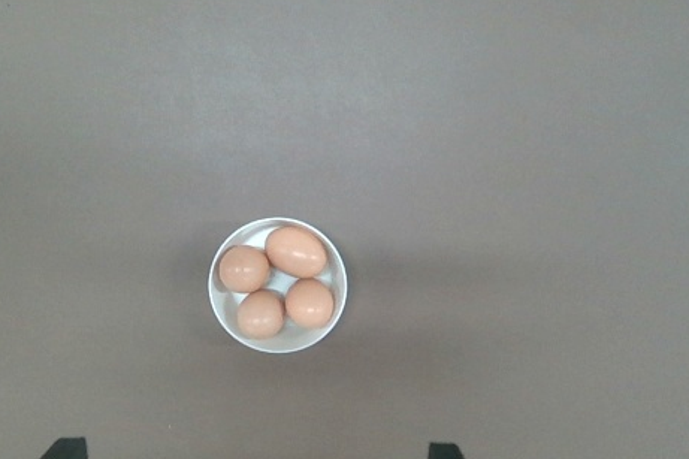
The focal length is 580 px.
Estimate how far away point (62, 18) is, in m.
0.52
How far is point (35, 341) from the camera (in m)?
0.56
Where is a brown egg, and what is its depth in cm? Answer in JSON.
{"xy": [292, 247], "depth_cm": 49.8}
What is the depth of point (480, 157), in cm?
52.6
